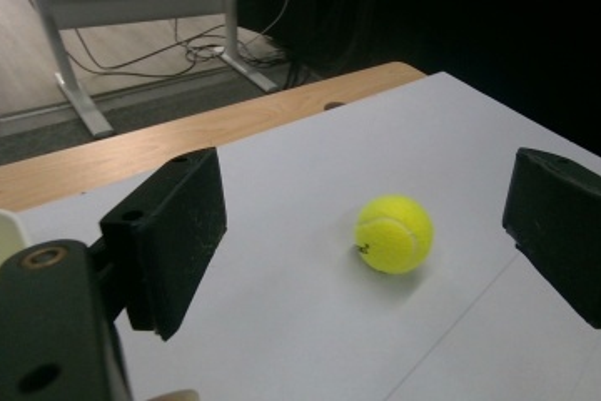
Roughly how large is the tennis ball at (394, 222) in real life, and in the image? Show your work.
Real size ≈ 6.4 cm
Opposite edges: (394, 194), (394, 273)
Size in the image = 273 − 194 = 79 px
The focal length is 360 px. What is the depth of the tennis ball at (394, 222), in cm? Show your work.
Depth = focal length × real size ÷ size in the image = 360 × 6.4 ÷ 79 = 29.2 cm
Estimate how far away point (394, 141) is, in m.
0.483
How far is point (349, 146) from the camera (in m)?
0.454
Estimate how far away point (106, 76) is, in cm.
171.8
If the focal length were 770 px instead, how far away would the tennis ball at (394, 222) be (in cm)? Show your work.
Depth = focal length × real size ÷ size in the image = 770 × 6.4 ÷ 79 = 62.4 cm
